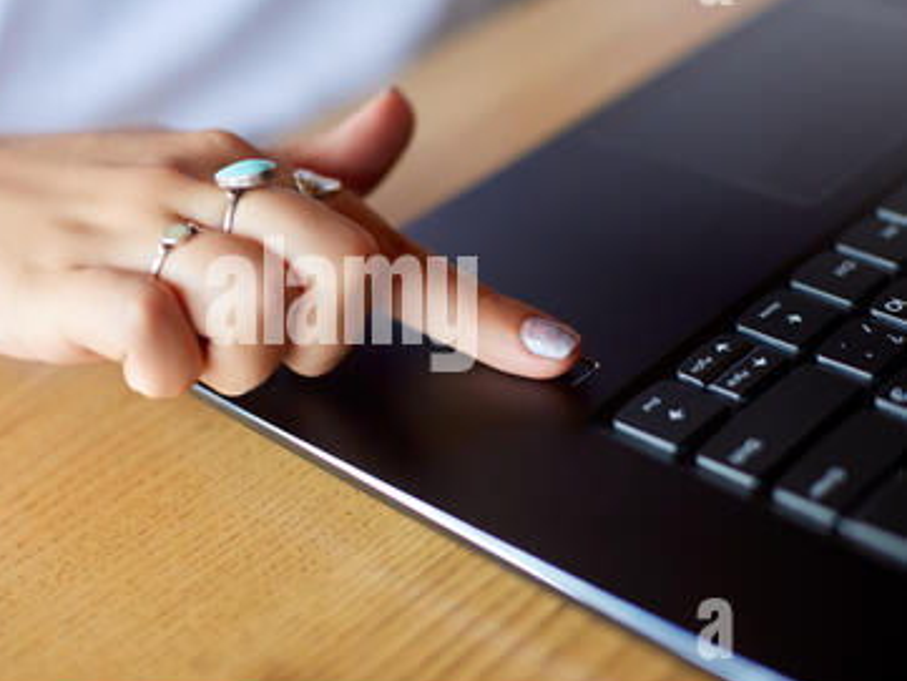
| closest between the keyboard key at (775, 425) and the oval stone ring at (242, 182) | The keyboard key |
| the oval stone ring at (242, 182) distance from the arrow key at (787, 320) | 12.2cm |
| point-to-point distance the keyboard key at (775, 425)–point (51, 375) | 17.2cm |
| point (815, 86) / point (36, 219) distance | 21.4cm |
| distance from camera to the arrow key at (787, 320) | 36.9cm |
